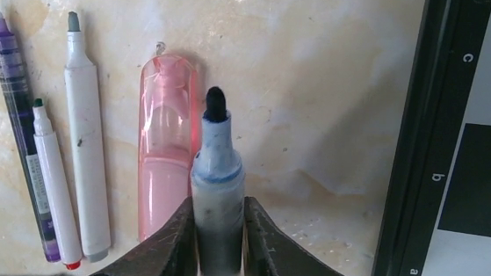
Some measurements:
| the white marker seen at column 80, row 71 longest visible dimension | 11 cm. |
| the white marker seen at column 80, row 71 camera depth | 15 cm. |
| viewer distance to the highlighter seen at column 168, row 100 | 14 cm. |
